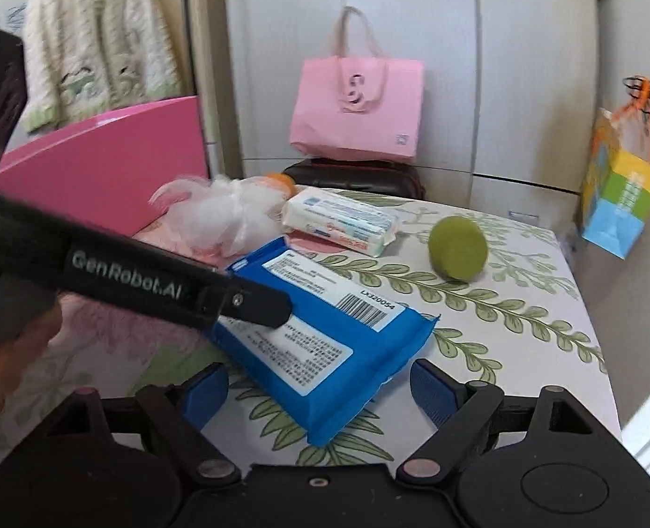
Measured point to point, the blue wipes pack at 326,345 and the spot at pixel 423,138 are 88.3 cm apart.
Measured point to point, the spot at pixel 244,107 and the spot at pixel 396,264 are 93.3 cm apart.
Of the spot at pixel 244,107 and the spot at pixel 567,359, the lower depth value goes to the spot at pixel 567,359.
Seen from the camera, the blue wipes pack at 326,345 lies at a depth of 13.6 cm.
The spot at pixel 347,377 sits 12.5 cm from the camera.
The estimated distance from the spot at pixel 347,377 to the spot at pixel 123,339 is 13.8 cm.
